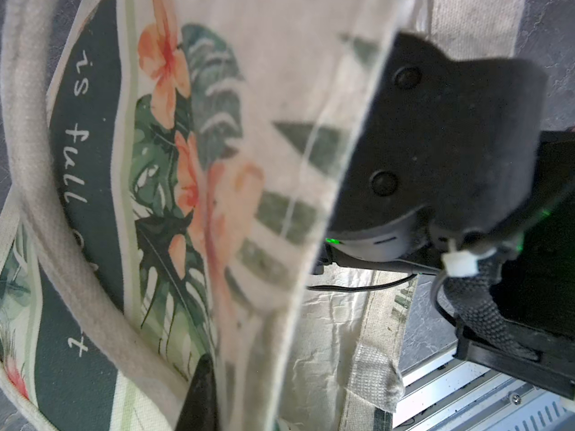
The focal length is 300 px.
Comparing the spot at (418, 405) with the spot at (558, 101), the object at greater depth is the spot at (558, 101).
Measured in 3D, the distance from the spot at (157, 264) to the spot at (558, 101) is 54 centimeters.
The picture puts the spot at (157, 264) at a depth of 12 centimeters.
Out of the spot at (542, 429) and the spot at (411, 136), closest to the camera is the spot at (411, 136).
